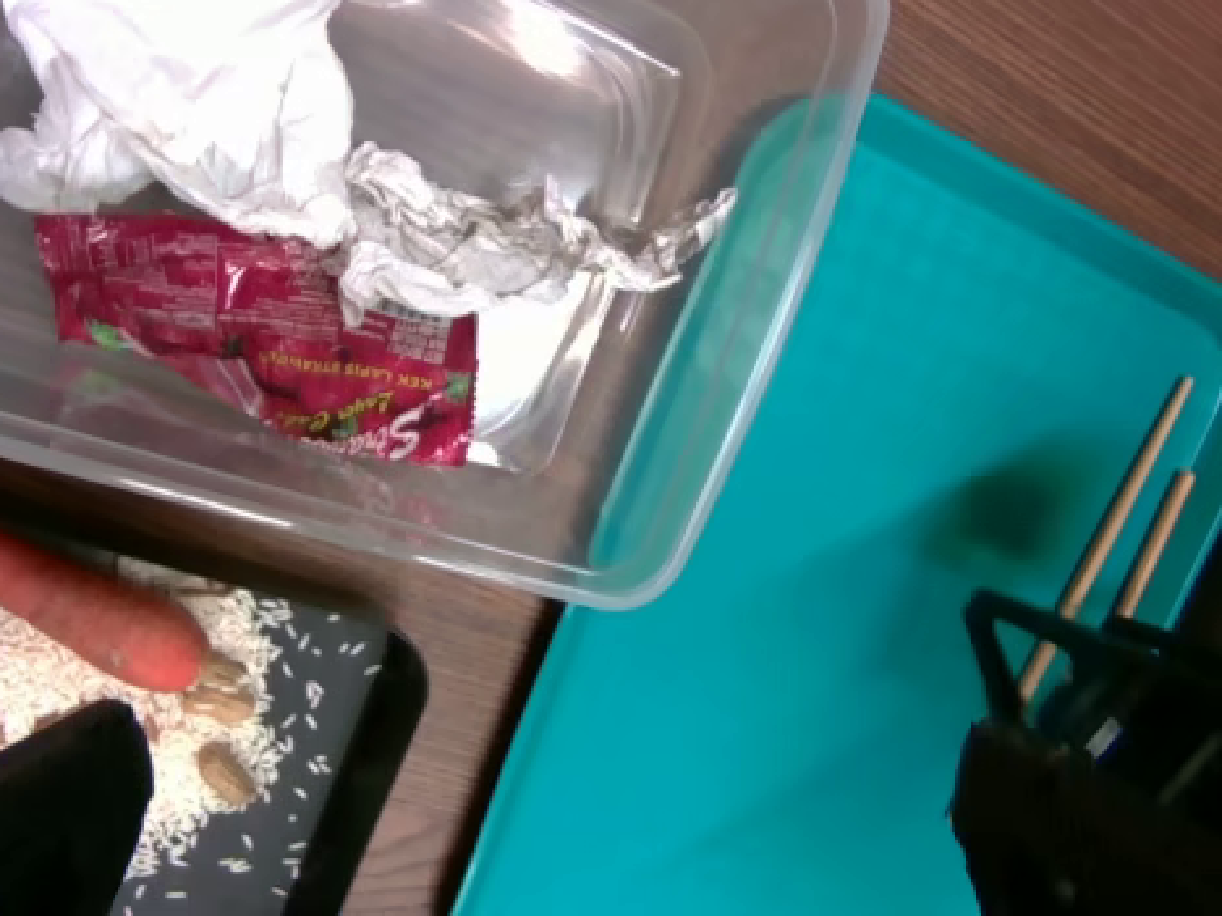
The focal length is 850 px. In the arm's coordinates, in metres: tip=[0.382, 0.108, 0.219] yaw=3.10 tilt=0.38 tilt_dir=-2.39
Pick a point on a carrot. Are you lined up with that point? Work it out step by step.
Carrot: at (129, 629)
Spot straight below the gripper: (395, 449)
Error right in the picture ≈ -0.084 m
Error up in the picture ≈ -0.059 m
Picture right, in the arm's axes = (cos(yaw), sin(yaw)) = (cos(3.10), sin(3.10)) = (-0.999, 0.042)
Picture up, in the arm's axes = (-sin(yaw), cos(yaw)) = (-0.042, -0.999)
Move = error right × picture right + error up × picture up = -0.084 × (-0.999, 0.042) + (-0.059) × (-0.042, -0.999) = (0.086, 0.055) m
New position = tip + move = (0.382, 0.108) + (0.086, 0.055) = (0.468, 0.163) m
Distance to move = √(0.086² + 0.055²) = 0.102 m
Lined up (within 0.02 m)? 0.102 ≥ 0.02, so no
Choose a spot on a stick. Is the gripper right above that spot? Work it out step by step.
Stick: at (1089, 566)
Spot straight below the gripper: (395, 449)
Error right in the picture ≈ 0.327 m
Error up in the picture ≈ -0.076 m
Picture right, in the arm's axes = (cos(yaw), sin(yaw)) = (cos(3.10), sin(3.10)) = (-0.999, 0.042)
Picture up, in the arm's axes = (-sin(yaw), cos(yaw)) = (-0.042, -0.999)
Move = error right × picture right + error up × picture up = 0.327 × (-0.999, 0.042) + (-0.076) × (-0.042, -0.999) = (-0.323, 0.090) m
New position = tip + move = (0.382, 0.108) + (-0.323, 0.090) = (0.059, 0.198) m
Distance to move = √((-0.323)² + 0.090²) = 0.335 m
Lined up (within 0.02 m)? 0.335 ≥ 0.02, so no
